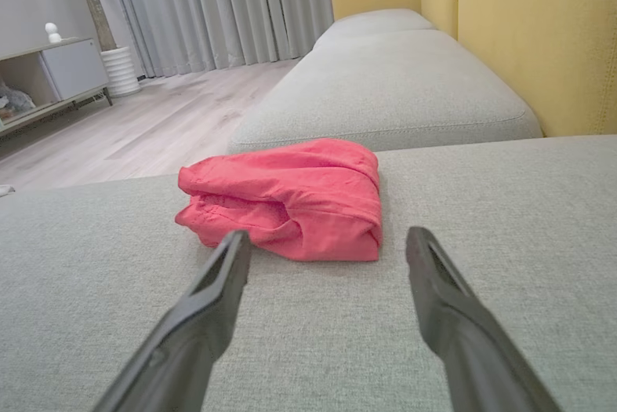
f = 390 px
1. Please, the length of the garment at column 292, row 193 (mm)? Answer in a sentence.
Taking its longest dimension, the garment at column 292, row 193 measures about 140mm.
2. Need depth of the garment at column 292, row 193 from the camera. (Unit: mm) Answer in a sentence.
The garment at column 292, row 193 is at a depth of 266mm.
